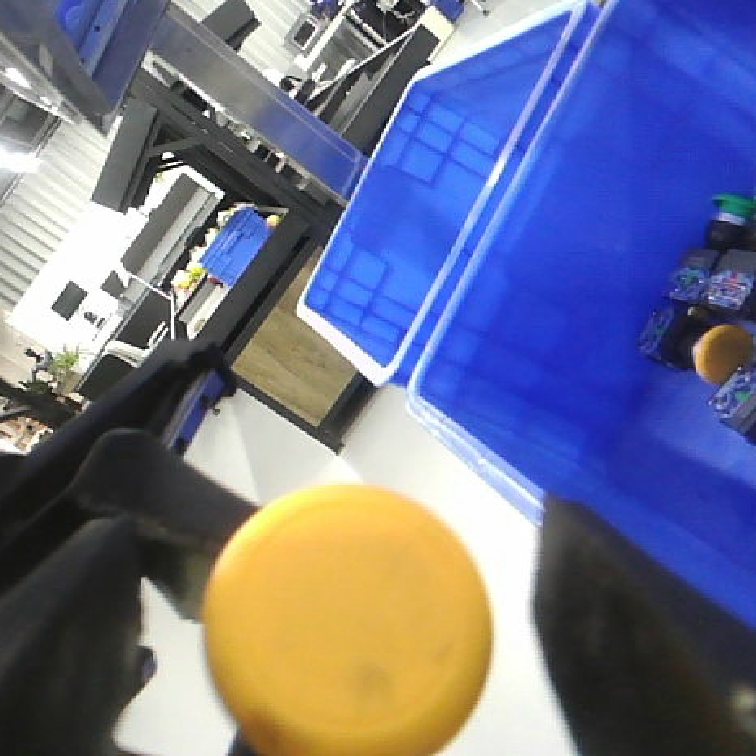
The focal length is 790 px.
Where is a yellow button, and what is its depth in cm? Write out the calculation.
Location: (348, 619)
Edge pixels: (204, 620), (490, 620)
Span in the image = 490 - 204 = 286 px
Real span ~ 3.7 cm
Depth = focal length * real span / span in the image = 790 * 3.7 / 286 = 10.2 cm
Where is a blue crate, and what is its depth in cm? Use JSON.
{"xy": [459, 134], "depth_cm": 94.6}
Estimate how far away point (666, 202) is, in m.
0.550
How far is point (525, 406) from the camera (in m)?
0.557
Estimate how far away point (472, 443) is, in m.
0.438
